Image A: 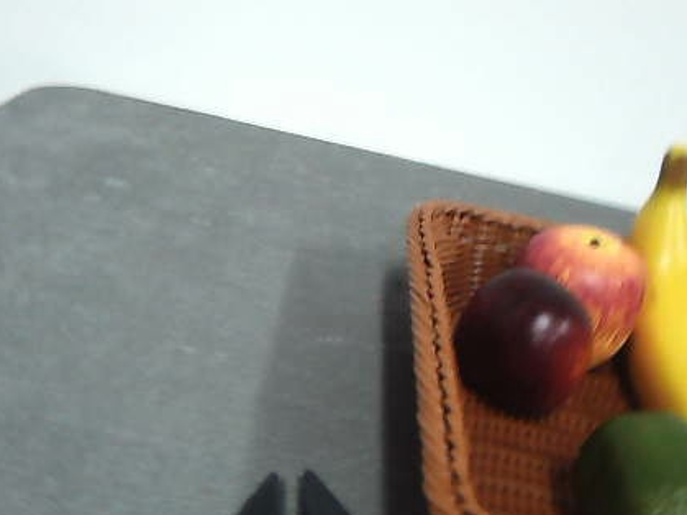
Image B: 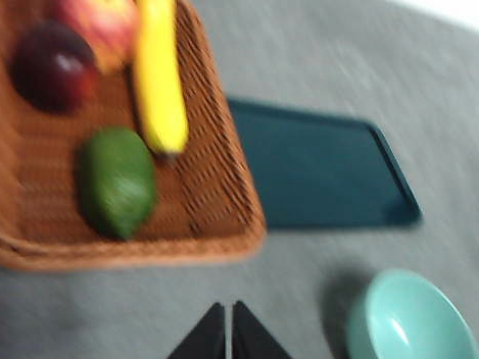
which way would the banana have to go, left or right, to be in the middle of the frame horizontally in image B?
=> right
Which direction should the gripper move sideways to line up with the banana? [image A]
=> right
